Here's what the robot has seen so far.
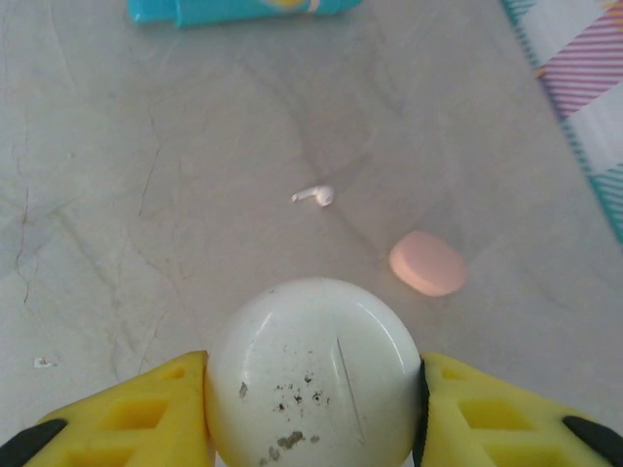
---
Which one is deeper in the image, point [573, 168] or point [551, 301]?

I'd go with point [573, 168].

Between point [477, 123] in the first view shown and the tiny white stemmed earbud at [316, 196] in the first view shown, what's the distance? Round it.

Close to 23 centimetres.

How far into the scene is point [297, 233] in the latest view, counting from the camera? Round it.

It's roughly 30 centimetres from the lens.

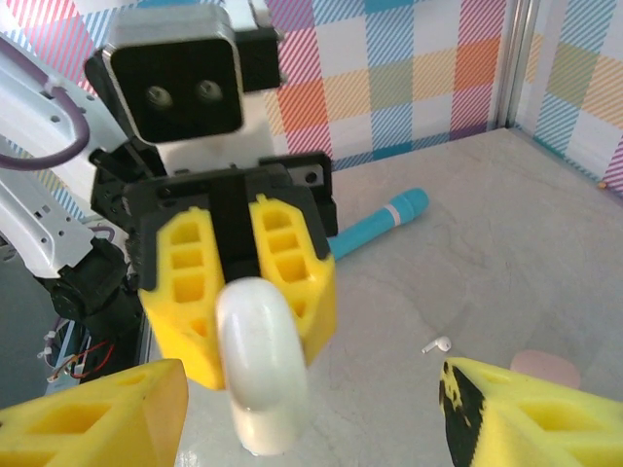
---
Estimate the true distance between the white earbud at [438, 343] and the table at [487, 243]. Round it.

About 19 centimetres, straight-line.

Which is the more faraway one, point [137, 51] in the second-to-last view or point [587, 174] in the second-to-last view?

That's point [587, 174] in the second-to-last view.

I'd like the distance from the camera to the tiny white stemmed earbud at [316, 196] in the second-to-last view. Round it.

Roughly 31 centimetres.

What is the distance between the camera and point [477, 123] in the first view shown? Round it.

It's 42 centimetres away.

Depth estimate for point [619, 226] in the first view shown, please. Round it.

It's about 45 centimetres away.

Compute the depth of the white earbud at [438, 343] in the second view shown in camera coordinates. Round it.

Somewhere near 44 centimetres.

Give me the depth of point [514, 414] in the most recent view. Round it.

I'd estimate 6 centimetres.

